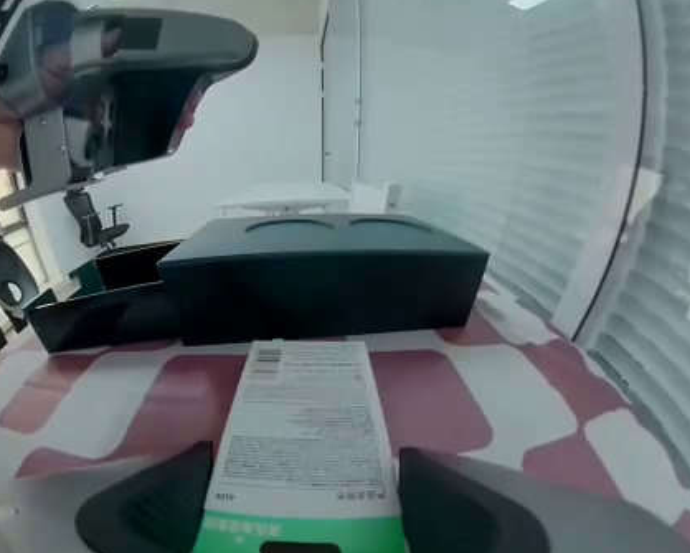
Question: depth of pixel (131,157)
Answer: Somewhere near 13.3 cm.

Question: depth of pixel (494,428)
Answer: Somewhere near 11.5 cm.

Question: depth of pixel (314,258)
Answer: Somewhere near 15.7 cm.

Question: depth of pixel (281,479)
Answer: Somewhere near 6.5 cm.

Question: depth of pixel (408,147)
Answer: Somewhere near 64.1 cm.

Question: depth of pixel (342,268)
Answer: Somewhere near 16.4 cm.

